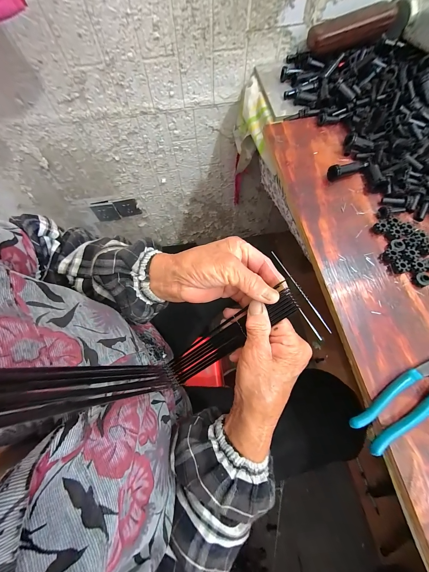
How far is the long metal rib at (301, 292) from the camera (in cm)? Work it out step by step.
Opposite edges: (271, 253), (331, 332)
True size ≈ 9.9 cm
Size in the image = √((331 - 271)² + (332 - 253)²) = 99 px
Focal length ≈ 220 px
Distance from the camera = focal length · true size / size in the image = 220 · 9.9 / 99 = 22.0 cm
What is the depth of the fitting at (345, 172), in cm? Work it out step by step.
Opposite edges: (326, 176), (369, 162)
True size ≈ 7.4 cm
Size in the image = √((369 - 326)² + (176 - 162)²) = 45 px
Distance from the camera = focal length · true size / size in the image = 220 · 7.4 / 45 = 36.2 cm
